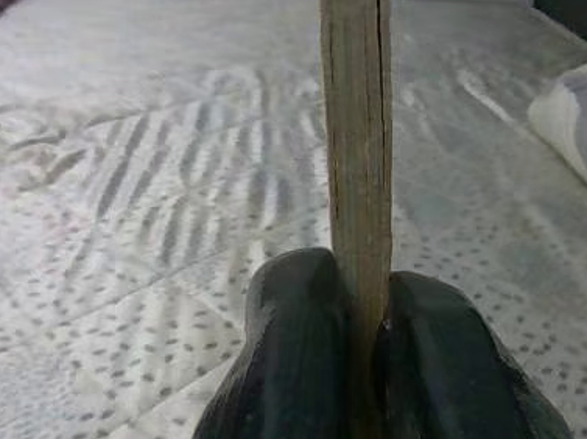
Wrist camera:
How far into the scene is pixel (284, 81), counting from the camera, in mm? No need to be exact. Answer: 906 millimetres
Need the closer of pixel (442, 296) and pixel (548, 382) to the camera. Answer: pixel (442, 296)
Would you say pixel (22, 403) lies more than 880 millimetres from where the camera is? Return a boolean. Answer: false
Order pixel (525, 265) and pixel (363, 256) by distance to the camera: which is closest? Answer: pixel (363, 256)
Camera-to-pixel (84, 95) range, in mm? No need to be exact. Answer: 814 millimetres
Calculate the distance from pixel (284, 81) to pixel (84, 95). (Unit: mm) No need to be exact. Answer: 270 millimetres
